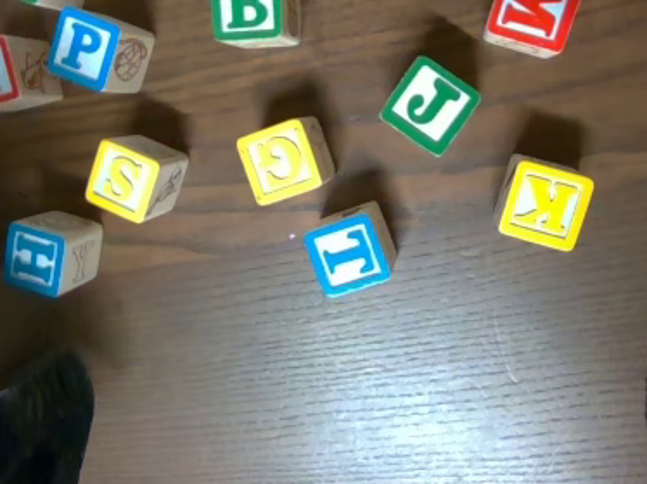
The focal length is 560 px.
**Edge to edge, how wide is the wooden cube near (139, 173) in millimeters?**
About 40 mm.

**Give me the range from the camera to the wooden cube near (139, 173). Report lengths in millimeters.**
About 247 mm.

